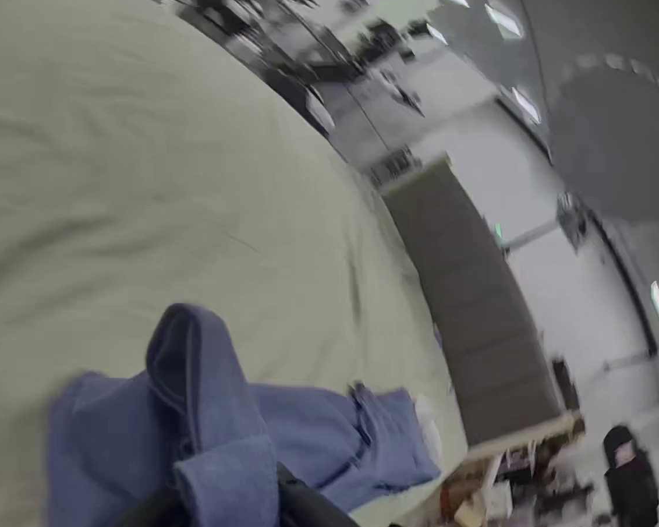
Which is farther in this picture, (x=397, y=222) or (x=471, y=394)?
(x=397, y=222)

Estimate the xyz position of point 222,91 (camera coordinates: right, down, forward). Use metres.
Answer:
(-0.197, -0.369, 0.618)

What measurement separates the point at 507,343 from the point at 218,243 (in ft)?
3.362

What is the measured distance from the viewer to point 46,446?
0.371ft

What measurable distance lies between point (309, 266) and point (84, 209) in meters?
0.341

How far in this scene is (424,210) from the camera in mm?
1351

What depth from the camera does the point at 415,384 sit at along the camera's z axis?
70.5 cm

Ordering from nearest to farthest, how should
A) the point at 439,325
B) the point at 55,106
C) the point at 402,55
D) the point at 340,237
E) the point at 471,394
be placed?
the point at 55,106
the point at 340,237
the point at 471,394
the point at 439,325
the point at 402,55

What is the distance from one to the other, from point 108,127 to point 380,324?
22.81 inches

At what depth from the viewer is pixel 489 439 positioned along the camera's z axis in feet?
3.072

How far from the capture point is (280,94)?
2.415 meters

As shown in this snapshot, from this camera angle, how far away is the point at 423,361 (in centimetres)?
84.4

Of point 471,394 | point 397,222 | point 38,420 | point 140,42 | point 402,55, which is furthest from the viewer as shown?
point 402,55

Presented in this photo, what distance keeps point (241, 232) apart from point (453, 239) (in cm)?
103.1

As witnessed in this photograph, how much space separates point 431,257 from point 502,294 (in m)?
0.306

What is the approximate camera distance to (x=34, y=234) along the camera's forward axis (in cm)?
16.8

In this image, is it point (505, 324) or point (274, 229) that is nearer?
point (274, 229)

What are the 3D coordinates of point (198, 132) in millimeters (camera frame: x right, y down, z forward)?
(-179, -199, 439)

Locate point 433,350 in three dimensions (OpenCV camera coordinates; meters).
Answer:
(0.336, 0.257, 0.998)

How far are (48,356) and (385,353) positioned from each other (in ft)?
1.856

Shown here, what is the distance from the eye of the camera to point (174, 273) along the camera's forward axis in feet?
0.881

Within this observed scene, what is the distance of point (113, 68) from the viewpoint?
348 millimetres

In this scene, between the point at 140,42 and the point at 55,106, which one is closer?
the point at 55,106
